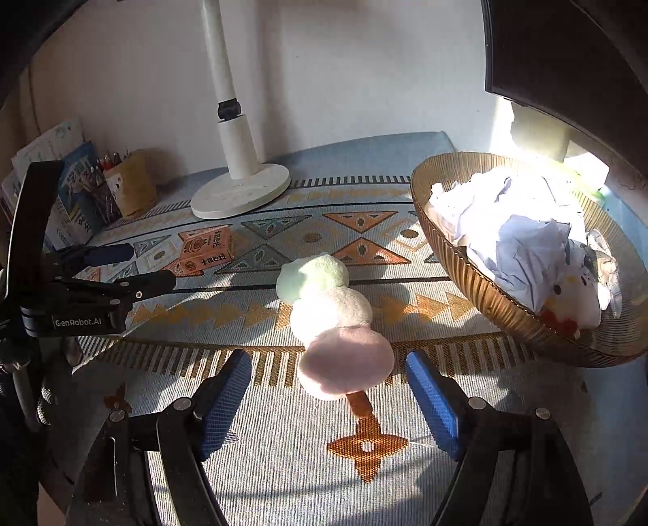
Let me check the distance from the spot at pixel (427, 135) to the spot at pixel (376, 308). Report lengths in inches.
13.5in
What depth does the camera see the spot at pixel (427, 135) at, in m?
0.342m
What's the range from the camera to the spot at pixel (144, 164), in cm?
33.8cm
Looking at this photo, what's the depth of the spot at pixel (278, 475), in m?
0.110m
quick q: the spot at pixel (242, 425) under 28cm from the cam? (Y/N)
Y
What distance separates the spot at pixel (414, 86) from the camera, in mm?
286mm
